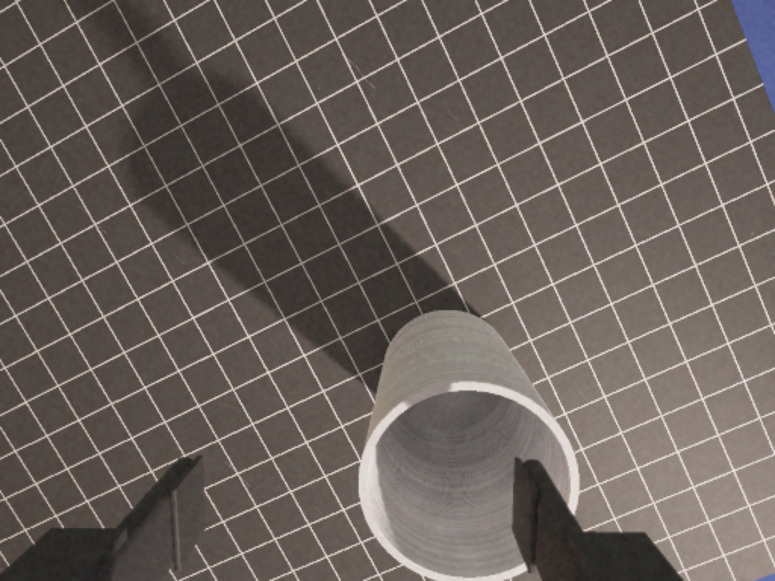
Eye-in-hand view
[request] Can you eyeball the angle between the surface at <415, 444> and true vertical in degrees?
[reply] 0°
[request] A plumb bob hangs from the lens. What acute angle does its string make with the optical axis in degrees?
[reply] 10°
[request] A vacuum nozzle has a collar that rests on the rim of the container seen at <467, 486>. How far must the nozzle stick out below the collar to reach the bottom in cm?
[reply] 12.2 centimetres
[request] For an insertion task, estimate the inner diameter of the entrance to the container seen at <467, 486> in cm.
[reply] 7.0 centimetres
